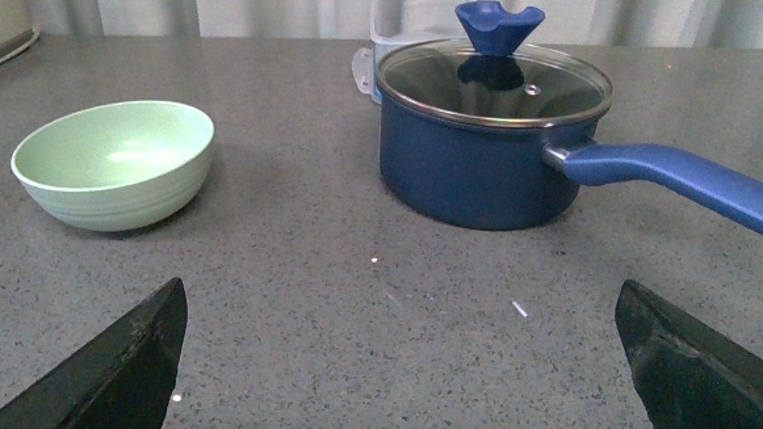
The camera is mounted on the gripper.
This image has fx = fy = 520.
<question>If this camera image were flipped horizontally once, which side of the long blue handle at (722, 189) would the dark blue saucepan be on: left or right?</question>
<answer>Right</answer>
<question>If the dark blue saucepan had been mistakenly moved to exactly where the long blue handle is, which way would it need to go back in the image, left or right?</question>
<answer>Left</answer>
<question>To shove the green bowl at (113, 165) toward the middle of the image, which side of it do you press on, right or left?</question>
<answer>Left</answer>
